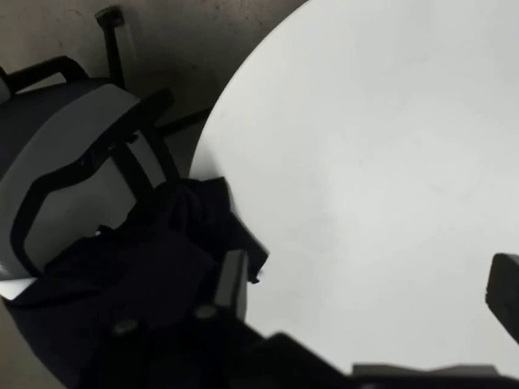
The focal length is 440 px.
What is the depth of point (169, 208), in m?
0.562
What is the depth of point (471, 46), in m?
0.550
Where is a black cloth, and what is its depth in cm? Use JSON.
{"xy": [130, 272], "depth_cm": 48.1}
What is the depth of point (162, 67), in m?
1.398
